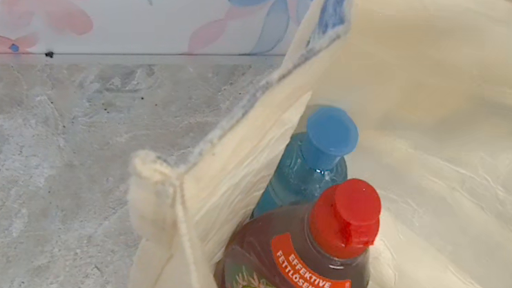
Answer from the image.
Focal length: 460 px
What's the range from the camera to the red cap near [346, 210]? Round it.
About 8in
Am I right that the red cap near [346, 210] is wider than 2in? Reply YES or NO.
NO
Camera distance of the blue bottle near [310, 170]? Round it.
About 11in
